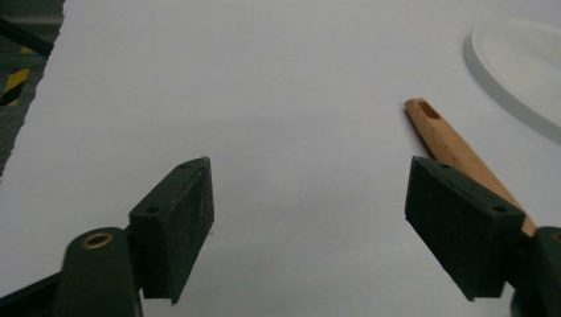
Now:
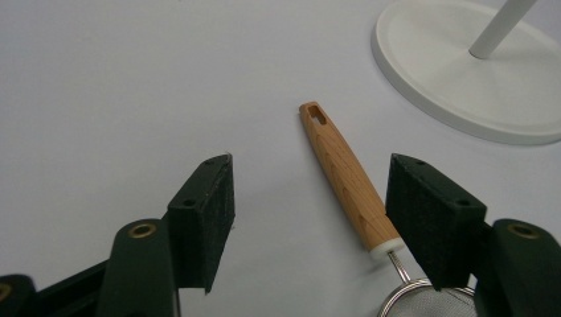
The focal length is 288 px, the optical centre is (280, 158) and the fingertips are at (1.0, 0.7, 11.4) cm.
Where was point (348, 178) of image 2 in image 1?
[473, 171]
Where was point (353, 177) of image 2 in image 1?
[481, 171]
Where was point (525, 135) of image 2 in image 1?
out of view
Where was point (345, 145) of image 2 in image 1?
[463, 141]
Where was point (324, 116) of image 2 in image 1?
[436, 112]
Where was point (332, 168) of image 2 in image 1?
[454, 161]
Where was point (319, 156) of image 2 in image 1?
[433, 148]
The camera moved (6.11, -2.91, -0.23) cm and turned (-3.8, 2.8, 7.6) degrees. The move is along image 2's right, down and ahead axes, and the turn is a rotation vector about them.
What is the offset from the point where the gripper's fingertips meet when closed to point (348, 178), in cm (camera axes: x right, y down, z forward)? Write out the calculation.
In image 1: (473, 171)
Lens distortion: small
Corrected for the turn = (473, 171) rotated by (3.8, -2.8, -7.6) degrees = (452, 128)
Disparity in x = 452 - 348 = 104 px
Pixels from centre = 452 - 280 = 172 px
Depth = (focal length * move right - pixels from centre * move ahead) / disparity = (288 * 6.11 - 172 * (-0.23)) / 104 = (1759.68 - (-39.56)) / 104 = 1799.24 / 104 = 17.3 cm
Right of the camera = (x - centre x) * depth / focal length = (348 - 280) * 17.3 / 288 = 4.1 cm
Down from the camera = (y - centre y) * depth / focal length = (178 - 158) * 17.3 / 288 = 1.2 cm
From the fingertips = (right, down, depth) - fingertips = (4.1, 1.2, 17.3) - (1.0, 0.7, 11.4) = (3.1, 0.5, 5.9) cm
Between the fingers? no
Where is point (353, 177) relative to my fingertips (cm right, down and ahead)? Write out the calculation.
In image 1: (481, 171)
Lens distortion: small
Corrected for the turn = (481, 171) rotated by (3.8, -2.8, -7.6) degrees = (460, 127)
Disparity in x = 460 - 353 = 107 px
Pixels from centre = 460 - 280 = 180 px
Depth = (focal length * move right - pixels from centre * move ahead) / disparity = (288 * 6.11 - 180 * (-0.23)) / 107 = (1759.68 - (-41.4)) / 107 = 1801.08 / 107 = 16.8 cm
Right of the camera = (x - centre x) * depth / focal length = (353 - 280) * 16.8 / 288 = 4.3 cm
Down from the camera = (y - centre y) * depth / focal length = (177 - 158) * 16.8 / 288 = 1.1 cm
From the fingertips = (right, down, depth) - fingertips = (4.3, 1.1, 16.8) - (1.0, 0.7, 11.4) = (3.3, 0.4, 5.4) cm
Between the fingers? no
